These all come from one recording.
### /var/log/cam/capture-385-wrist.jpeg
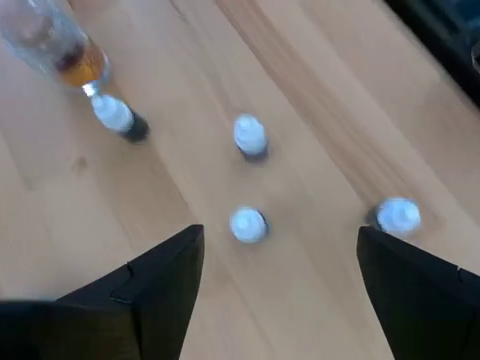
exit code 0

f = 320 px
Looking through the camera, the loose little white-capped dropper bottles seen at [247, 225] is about 16 cm away.
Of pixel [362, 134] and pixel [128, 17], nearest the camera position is pixel [362, 134].
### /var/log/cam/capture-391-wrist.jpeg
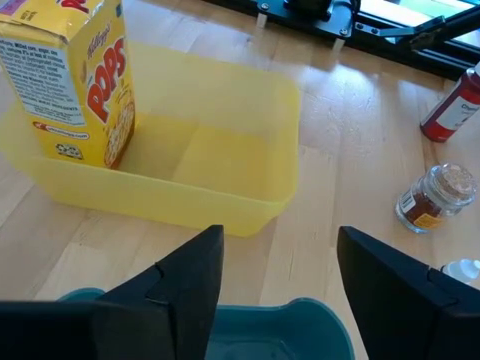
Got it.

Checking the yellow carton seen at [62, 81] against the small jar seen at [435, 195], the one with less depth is the yellow carton.
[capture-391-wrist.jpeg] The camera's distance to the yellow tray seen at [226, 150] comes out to 30 cm.
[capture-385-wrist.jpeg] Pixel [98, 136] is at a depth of 24 cm.
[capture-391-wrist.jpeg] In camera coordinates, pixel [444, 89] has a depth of 42 cm.
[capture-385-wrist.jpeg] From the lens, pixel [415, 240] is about 19 cm away.
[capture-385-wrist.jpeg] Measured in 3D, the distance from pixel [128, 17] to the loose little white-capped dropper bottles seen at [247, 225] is 19 cm.
